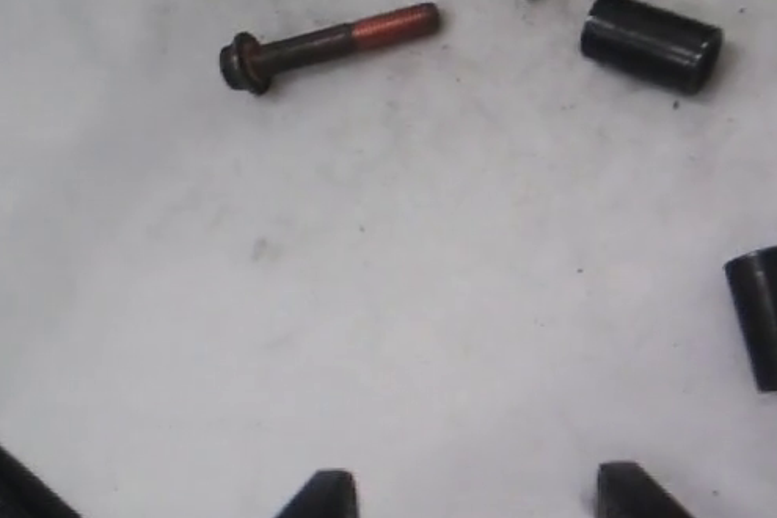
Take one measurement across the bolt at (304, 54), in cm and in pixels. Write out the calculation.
Real span ≈ 7.2 cm
Endpoints: (220, 68), (432, 33)
Span in pixels = √((432 − 220)² + (68 − 33)²) = 215 px
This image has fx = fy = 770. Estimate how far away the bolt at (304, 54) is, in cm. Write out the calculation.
Depth = focal length × real span / span in pixels = 770 × 7.2 / 215 = 25.8 cm
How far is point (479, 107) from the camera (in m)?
0.236
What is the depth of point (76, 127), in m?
0.296
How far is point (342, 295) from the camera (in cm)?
24.9
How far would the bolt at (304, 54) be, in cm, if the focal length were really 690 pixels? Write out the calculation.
Depth = focal length × real span / span in pixels = 690 × 7.2 / 215 = 23.1 cm
